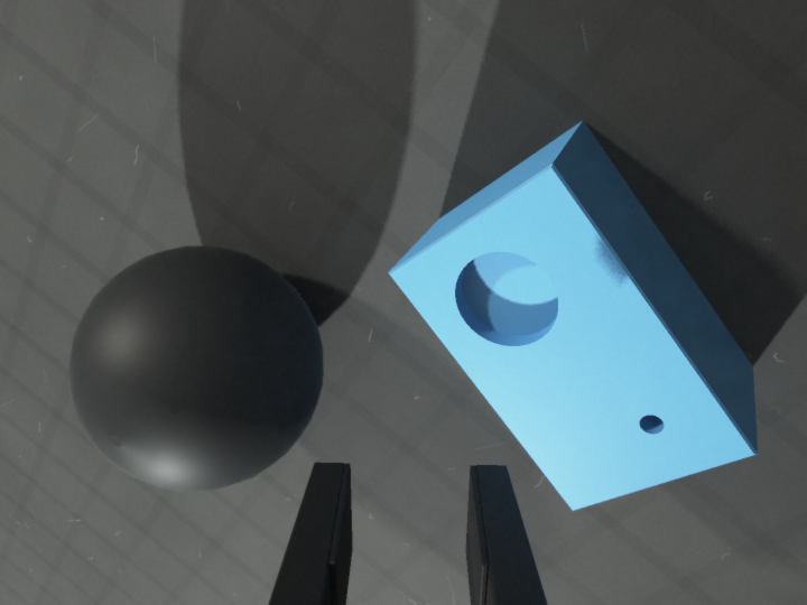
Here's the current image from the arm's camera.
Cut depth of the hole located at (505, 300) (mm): 5
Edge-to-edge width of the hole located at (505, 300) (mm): 22
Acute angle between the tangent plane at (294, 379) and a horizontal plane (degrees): 83
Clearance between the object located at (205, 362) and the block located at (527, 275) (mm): 36
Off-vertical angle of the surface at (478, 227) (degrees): 90
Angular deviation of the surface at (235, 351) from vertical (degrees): 27
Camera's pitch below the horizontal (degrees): 54
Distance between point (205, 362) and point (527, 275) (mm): 76
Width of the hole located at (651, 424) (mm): 5
